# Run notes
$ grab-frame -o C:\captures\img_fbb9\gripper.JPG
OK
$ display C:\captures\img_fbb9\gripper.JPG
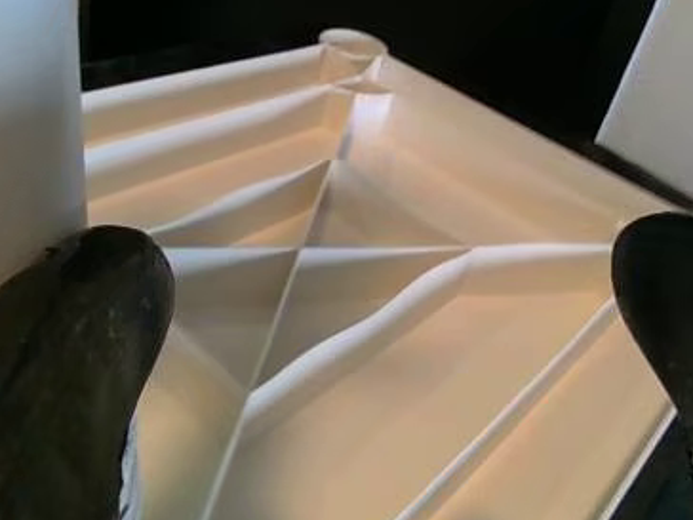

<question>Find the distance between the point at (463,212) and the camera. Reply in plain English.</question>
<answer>The depth is 45.9 centimetres.</answer>
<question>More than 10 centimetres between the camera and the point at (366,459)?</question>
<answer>Yes</answer>
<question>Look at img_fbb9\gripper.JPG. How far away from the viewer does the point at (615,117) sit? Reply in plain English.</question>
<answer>The depth is 67.3 centimetres.</answer>
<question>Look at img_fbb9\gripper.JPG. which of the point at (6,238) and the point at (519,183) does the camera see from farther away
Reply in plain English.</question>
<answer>The point at (519,183) is the farther one.</answer>
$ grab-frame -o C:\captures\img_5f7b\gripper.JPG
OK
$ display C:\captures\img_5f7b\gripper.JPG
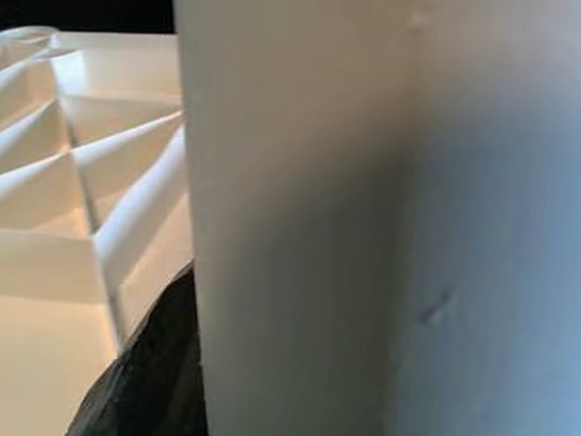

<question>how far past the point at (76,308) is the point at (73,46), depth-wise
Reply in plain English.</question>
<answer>It's 28.1 centimetres farther away.</answer>
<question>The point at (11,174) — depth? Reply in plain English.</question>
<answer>Looks like 30.0 centimetres.</answer>
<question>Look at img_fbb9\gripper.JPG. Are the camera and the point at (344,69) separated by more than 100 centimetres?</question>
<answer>No</answer>
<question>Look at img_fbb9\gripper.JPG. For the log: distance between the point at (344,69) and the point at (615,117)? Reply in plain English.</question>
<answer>Close to 26.7 centimetres.</answer>
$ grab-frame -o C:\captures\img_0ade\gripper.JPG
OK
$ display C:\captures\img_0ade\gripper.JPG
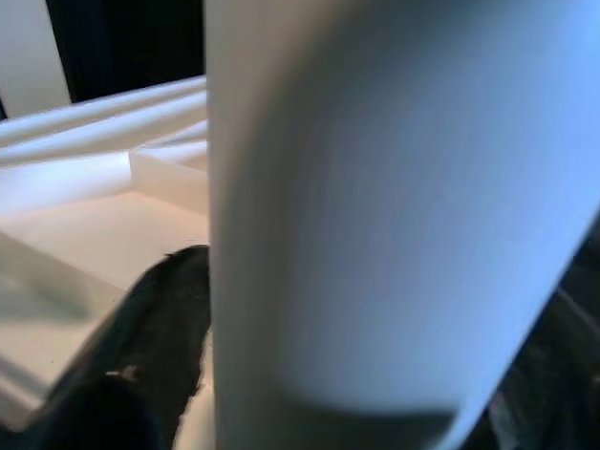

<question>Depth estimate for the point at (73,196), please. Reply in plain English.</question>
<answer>Roughly 26.8 centimetres from the viewpoint.</answer>
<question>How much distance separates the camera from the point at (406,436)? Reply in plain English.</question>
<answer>Around 6.2 centimetres.</answer>
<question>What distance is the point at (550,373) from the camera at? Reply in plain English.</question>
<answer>I'd say 6.0 centimetres.</answer>
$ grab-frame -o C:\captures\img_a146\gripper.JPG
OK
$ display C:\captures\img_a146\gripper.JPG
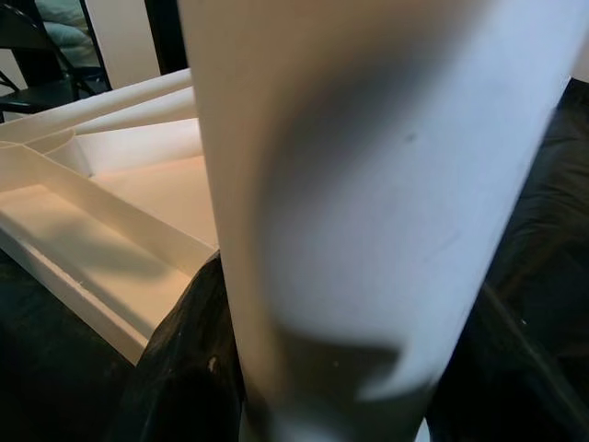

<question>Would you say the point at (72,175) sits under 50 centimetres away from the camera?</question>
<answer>Yes</answer>
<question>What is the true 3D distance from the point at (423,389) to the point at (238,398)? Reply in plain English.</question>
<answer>The distance is about 3.2 centimetres.</answer>
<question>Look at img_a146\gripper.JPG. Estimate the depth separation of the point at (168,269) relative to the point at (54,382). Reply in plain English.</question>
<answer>The point at (168,269) is farther by 3.2 centimetres.</answer>
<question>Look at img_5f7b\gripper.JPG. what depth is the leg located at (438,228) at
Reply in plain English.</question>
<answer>Depth: 4.9 centimetres.</answer>
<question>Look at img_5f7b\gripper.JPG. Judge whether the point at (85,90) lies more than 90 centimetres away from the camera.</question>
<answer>No</answer>
